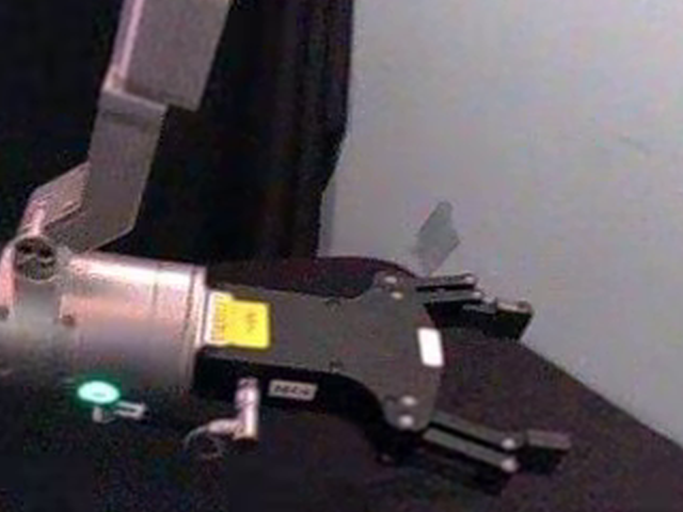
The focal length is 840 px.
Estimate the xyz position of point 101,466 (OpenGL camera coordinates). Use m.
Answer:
(-0.135, -0.119, -0.466)

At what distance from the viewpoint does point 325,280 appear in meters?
0.77

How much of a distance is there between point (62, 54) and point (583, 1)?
535 mm

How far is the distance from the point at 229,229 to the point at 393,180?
22.1cm

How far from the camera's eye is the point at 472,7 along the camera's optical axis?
75.2 centimetres

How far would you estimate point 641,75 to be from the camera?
1.945ft

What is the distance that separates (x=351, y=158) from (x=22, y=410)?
52.4 cm

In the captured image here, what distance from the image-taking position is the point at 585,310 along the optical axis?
25.38 inches

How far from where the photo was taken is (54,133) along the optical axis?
0.92m

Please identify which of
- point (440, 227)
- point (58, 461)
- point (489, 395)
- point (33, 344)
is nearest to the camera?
point (33, 344)

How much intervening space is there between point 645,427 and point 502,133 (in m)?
0.28

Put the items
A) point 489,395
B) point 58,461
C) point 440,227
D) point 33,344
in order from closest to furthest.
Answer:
point 33,344
point 58,461
point 489,395
point 440,227

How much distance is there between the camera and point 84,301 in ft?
1.00

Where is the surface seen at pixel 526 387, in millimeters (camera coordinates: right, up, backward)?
(138, -99, -620)

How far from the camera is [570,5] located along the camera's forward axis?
2.129 ft

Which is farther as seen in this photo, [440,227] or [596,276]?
[440,227]

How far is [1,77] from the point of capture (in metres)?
0.89

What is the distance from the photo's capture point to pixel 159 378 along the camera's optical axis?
0.31 m

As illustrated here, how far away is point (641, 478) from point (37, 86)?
0.71 meters

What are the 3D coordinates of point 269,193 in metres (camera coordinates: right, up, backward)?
(-0.079, 0.068, -0.950)

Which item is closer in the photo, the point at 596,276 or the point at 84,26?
the point at 596,276

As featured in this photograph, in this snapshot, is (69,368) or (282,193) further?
(282,193)

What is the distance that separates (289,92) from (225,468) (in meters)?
0.54
